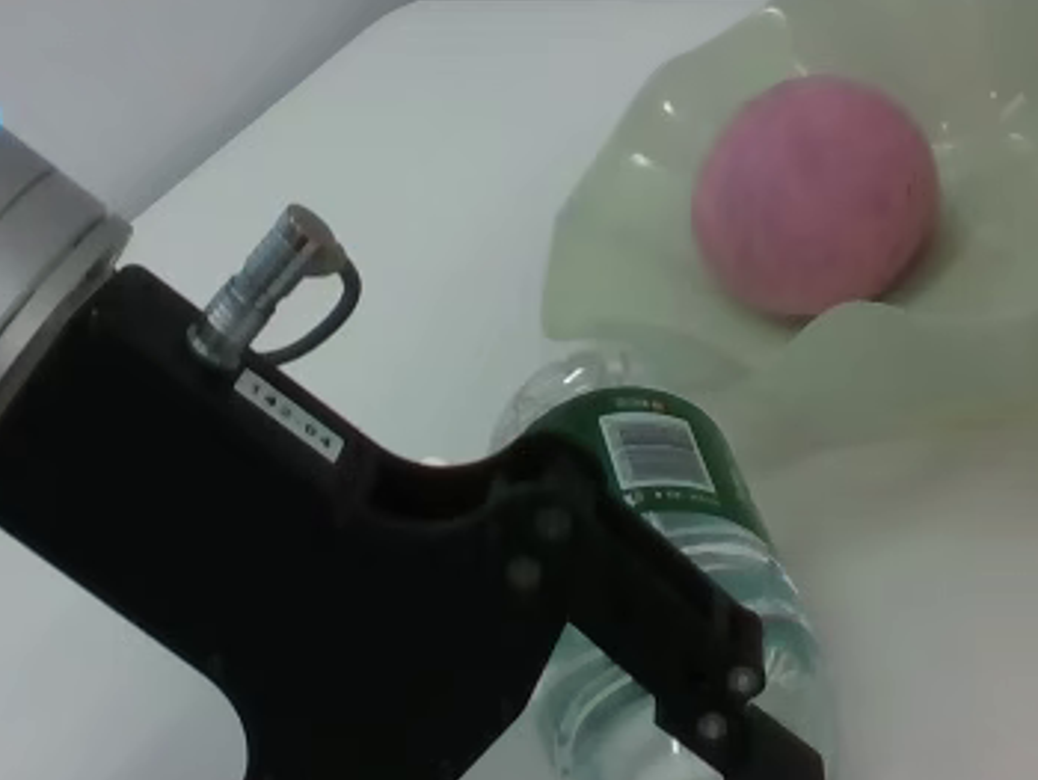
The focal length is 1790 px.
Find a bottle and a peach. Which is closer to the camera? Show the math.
Bottle: pixel (659, 478), depth ~ 39.1 cm
Peach: pixel (820, 194), depth ~ 47.2 cm
Compare the depths: 39.1 < 47.2
Answer: bottle
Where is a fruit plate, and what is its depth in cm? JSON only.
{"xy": [1000, 19], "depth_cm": 52.6}
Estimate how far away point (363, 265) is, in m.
0.706
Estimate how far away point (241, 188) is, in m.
0.850
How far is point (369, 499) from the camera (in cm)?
27.7
